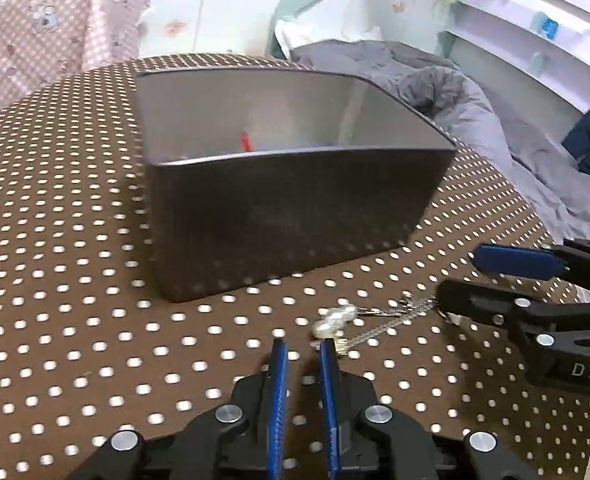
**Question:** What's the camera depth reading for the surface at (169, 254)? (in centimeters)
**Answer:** 11.7

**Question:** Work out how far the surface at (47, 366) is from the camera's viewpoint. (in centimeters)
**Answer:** 9.9

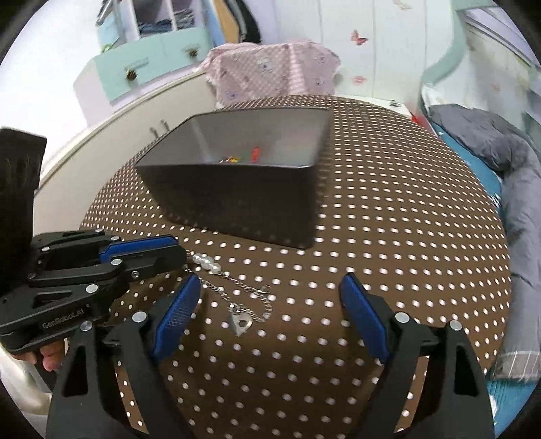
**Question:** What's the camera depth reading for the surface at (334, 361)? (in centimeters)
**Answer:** 9.3

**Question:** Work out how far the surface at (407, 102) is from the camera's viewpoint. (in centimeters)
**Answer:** 114.0

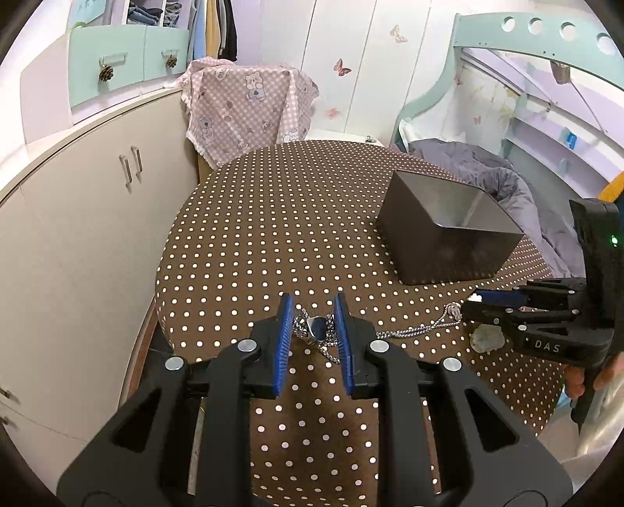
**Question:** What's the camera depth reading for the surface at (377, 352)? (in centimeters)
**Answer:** 7.3

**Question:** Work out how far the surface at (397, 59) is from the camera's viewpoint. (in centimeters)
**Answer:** 125.4

